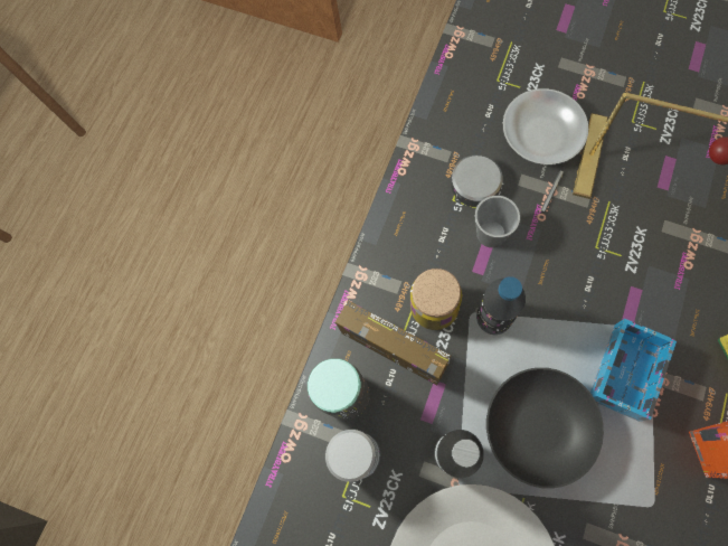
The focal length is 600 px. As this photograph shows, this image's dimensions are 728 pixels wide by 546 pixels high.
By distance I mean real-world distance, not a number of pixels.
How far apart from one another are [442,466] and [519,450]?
0.606 feet

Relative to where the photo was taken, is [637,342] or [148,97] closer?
[637,342]

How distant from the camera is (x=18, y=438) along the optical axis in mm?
1675

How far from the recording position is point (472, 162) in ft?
3.275

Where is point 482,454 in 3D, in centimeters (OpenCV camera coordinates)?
(15.2, 23.1, 75.8)

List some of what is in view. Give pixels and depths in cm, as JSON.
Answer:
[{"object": "tray", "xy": [633, 370], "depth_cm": 90.7}]

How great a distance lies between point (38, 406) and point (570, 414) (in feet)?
4.703

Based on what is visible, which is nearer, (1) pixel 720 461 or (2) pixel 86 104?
(1) pixel 720 461

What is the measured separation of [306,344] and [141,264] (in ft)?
1.767

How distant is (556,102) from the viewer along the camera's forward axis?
1.037 metres

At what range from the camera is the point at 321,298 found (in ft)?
5.628

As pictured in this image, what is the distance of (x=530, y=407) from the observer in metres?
0.904

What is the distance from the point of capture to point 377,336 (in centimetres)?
87.2

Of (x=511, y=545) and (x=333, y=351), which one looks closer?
(x=511, y=545)

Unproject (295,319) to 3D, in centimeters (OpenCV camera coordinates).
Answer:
(-18.7, 12.9, 170.4)

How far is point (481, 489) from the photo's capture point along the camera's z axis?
2.821ft

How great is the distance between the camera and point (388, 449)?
35.84 inches

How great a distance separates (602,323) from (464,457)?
39.2 centimetres
